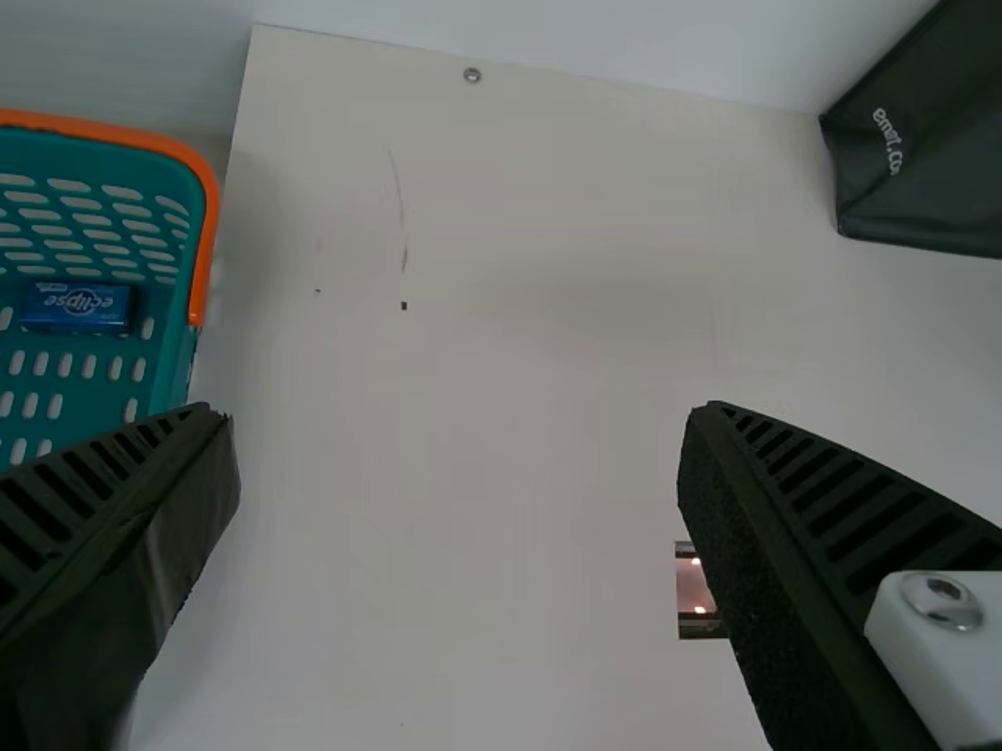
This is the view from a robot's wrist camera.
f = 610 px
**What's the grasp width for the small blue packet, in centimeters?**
About 4.2 cm across.

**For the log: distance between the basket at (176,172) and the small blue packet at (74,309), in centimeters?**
Estimated: 20.6 cm.

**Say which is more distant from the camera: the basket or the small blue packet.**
The more distant is the small blue packet.

